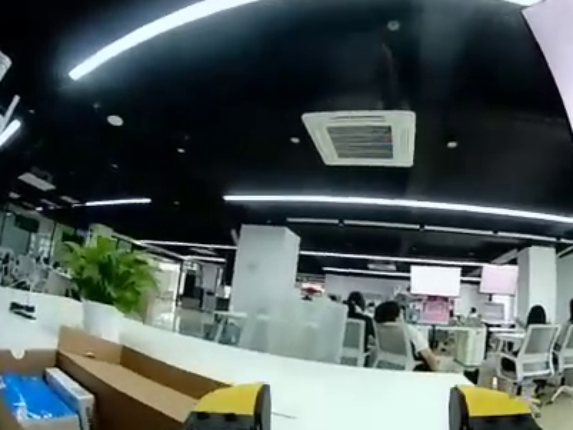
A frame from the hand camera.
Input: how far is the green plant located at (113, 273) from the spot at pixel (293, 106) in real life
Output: 2.19 m.
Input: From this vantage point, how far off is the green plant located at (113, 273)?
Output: 0.81 m.
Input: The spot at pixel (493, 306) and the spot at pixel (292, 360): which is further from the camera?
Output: The spot at pixel (493, 306).
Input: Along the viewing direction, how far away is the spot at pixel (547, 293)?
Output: 3.58 m.
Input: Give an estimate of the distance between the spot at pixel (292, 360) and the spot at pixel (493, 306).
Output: 2.80 m.
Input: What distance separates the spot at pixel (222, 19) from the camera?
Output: 1.81 m.
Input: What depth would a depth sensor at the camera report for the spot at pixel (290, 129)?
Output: 2.89 m.
